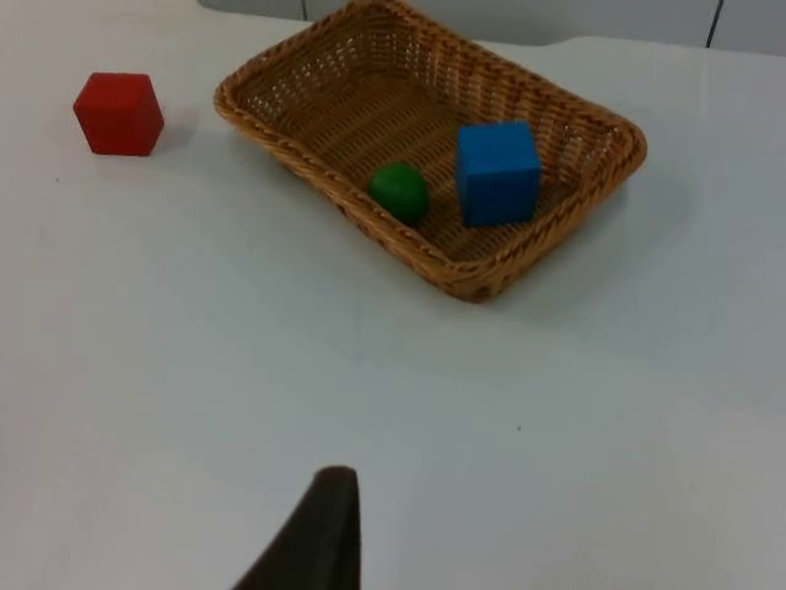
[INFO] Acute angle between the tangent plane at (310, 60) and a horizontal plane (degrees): 76
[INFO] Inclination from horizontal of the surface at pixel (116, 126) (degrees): 90
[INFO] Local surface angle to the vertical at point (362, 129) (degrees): 89
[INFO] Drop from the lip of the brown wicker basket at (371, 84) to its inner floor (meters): 0.052
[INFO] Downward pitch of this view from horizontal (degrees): 49
